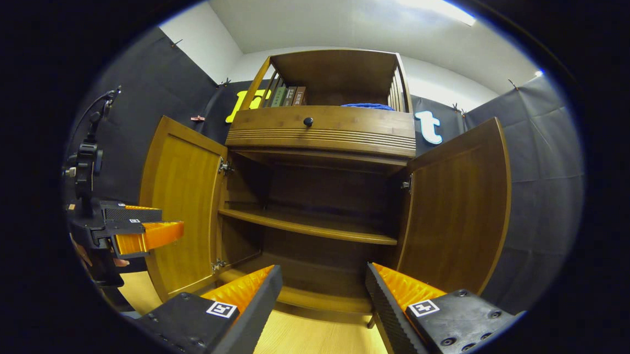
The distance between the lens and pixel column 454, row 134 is 36.3in.
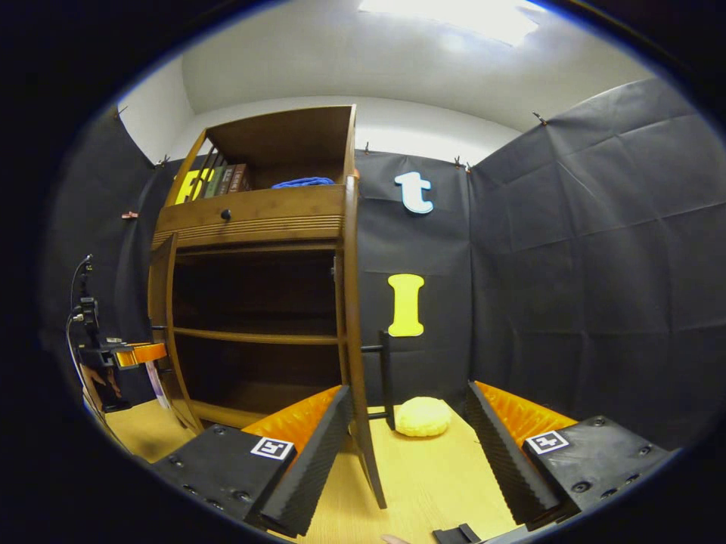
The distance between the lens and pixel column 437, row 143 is 52.8in.
